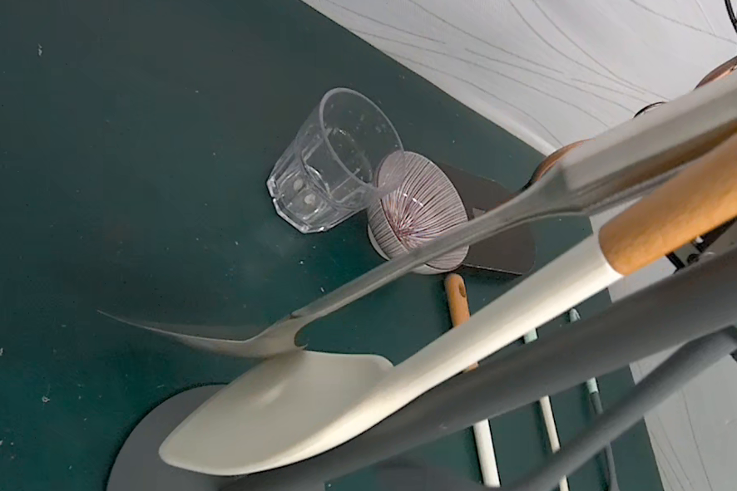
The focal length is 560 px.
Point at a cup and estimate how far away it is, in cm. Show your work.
Pixel: (324, 173)
Endpoints: (292, 225), (375, 106)
Apparent span = sqrt((375 - 292)**2 + (225 - 106)**2) = 145 px
Real span ~ 11.2 cm
Distance from the camera = focal length * real span / apparent span = 560 * 11.2 / 145 = 43.3 cm
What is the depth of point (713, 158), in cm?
14.3
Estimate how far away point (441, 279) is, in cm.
58.0
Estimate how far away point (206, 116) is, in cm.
43.5
